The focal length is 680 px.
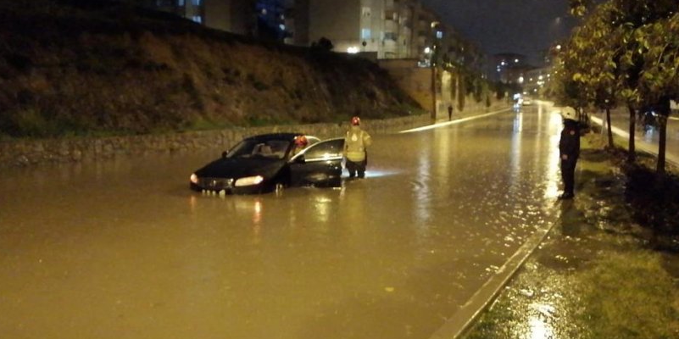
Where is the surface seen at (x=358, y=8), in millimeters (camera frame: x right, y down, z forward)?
(2243, -18515, 78797)

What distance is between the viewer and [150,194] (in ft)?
44.5

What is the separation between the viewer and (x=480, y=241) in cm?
944

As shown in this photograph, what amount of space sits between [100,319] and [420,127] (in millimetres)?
39762

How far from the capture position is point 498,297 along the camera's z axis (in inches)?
263

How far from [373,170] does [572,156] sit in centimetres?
641

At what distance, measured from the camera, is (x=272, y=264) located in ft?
26.1

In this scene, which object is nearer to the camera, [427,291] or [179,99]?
[427,291]

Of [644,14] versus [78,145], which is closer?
[644,14]

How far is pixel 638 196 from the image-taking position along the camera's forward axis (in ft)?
41.9

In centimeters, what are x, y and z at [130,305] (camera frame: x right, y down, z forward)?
(-196, 127, 637)

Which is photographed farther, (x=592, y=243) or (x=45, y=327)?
(x=592, y=243)

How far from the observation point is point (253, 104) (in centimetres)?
3297

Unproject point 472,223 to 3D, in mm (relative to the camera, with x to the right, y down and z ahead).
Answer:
(2086, 844, 10783)

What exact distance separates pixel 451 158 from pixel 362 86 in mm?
27206

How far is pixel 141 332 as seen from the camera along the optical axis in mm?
5659

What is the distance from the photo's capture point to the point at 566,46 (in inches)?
408

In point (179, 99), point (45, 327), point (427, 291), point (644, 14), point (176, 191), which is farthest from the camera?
point (179, 99)

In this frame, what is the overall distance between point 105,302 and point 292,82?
33.2 m

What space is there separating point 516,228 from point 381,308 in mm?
4661

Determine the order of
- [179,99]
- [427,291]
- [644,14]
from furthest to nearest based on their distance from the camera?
1. [179,99]
2. [644,14]
3. [427,291]

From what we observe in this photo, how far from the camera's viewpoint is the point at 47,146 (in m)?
18.3

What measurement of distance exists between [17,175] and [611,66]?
44.9ft
